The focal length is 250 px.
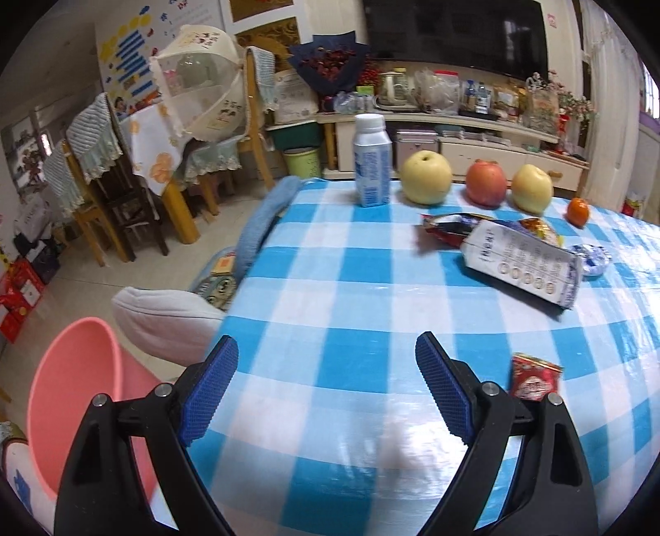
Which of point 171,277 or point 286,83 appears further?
point 286,83

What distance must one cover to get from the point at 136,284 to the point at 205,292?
883mm

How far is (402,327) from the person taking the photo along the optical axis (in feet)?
0.680

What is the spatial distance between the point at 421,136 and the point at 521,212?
982mm

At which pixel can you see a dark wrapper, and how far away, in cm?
(450,224), 25.1 cm

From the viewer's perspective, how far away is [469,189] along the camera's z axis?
0.341m

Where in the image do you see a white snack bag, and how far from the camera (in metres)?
(524,264), 0.196 metres

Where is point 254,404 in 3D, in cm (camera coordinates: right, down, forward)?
(-5.5, 10.5, 17.0)

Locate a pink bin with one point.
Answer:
(74,396)

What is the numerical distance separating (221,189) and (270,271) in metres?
1.627

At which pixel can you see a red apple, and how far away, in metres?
[486,183], 0.308 metres

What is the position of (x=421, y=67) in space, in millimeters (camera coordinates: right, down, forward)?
(560, -1183, 1051)

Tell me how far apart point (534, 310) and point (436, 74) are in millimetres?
1263

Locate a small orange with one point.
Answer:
(578,211)

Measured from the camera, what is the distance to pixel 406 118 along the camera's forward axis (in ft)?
3.487

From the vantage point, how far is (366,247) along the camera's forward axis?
29.5 centimetres

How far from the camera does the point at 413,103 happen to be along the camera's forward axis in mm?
1086

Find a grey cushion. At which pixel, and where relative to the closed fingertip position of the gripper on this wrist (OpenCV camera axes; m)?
(165, 321), offset (-0.192, 0.028, 0.124)

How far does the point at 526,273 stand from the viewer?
19.4 centimetres

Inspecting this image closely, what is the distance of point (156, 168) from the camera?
91.9cm

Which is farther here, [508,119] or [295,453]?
[508,119]

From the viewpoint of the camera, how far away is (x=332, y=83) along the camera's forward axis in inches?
41.48

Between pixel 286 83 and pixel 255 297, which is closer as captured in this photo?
pixel 255 297
